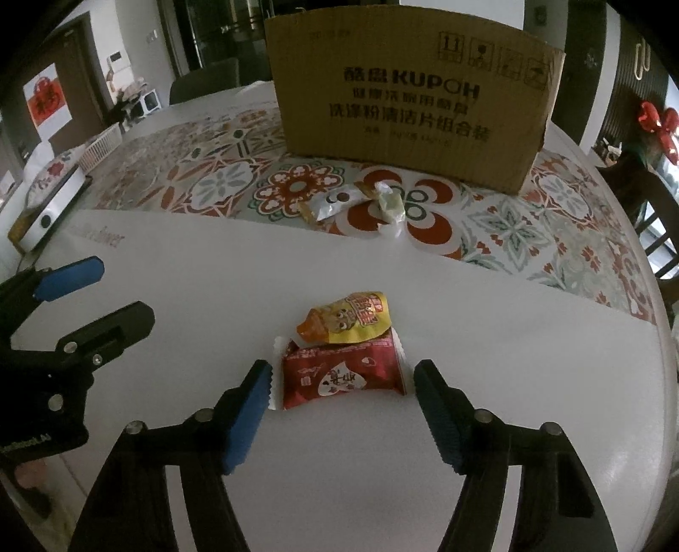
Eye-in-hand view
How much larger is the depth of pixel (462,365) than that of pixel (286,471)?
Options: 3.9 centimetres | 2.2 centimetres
2.2 centimetres
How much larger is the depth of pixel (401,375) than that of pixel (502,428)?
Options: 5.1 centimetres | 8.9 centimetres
5.1 centimetres
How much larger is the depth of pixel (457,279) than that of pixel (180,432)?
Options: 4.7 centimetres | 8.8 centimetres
8.8 centimetres
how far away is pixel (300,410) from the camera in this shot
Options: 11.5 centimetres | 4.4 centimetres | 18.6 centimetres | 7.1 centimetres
11.5 centimetres
